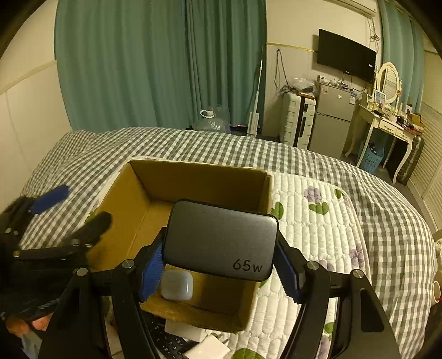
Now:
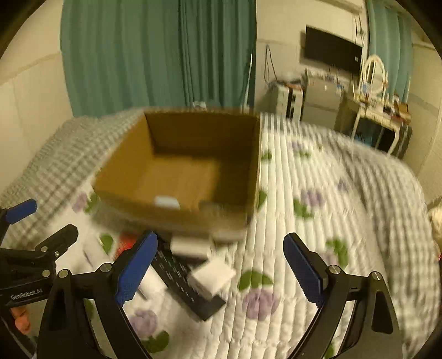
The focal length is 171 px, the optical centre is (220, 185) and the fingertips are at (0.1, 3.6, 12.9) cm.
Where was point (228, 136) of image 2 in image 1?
[232, 193]
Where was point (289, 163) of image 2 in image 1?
[302, 219]
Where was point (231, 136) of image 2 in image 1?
[235, 193]
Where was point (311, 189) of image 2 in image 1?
[323, 257]
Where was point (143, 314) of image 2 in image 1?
out of view
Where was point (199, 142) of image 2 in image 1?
[197, 196]
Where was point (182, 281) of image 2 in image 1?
[177, 353]
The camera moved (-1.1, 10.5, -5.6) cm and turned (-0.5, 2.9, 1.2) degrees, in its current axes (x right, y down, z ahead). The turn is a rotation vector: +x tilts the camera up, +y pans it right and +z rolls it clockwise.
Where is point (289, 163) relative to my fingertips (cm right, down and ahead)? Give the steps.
In image 1: (302, 219)
Lens distortion: too large to triangulate
Estimated depth ≈ 34.1 cm
Right of the camera ≈ 14.5 cm
Down from the camera ≈ -4.7 cm
From the fingertips = (right, down, depth) - fingertips = (14.5, -4.7, 34.1) - (0.1, 3.6, 12.9) = (14.4, -8.3, 21.2) cm
If I closed now, would that point be between the fingertips? no
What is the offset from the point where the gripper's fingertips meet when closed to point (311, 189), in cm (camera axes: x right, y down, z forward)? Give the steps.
In image 1: (323, 257)
Lens distortion: too large to triangulate
Estimated depth ≈ 28.1 cm
Right of the camera ≈ 16.6 cm
Down from the camera ≈ 0.6 cm
From the fingertips = (right, down, depth) - fingertips = (16.6, 0.6, 28.1) - (0.1, 3.6, 12.9) = (16.5, -3.0, 15.2) cm
If I closed now, would that point be between the fingertips? no
